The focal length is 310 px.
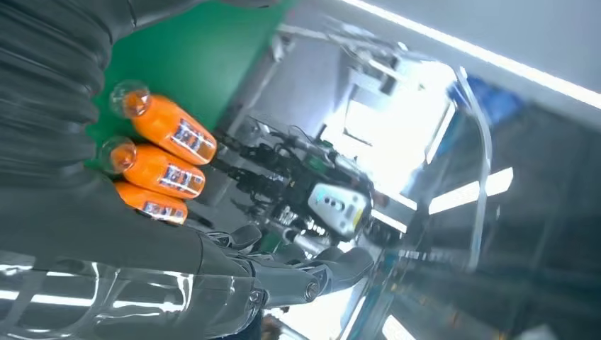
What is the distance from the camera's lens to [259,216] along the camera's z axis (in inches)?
74.23

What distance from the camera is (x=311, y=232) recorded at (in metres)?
1.75

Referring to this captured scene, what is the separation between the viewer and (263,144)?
6.598 ft

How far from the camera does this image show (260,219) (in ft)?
6.08

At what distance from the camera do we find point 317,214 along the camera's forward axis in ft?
5.59

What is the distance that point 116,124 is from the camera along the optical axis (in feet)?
1.49

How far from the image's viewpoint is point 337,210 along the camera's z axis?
5.504 ft

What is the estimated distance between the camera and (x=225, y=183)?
1.96 metres
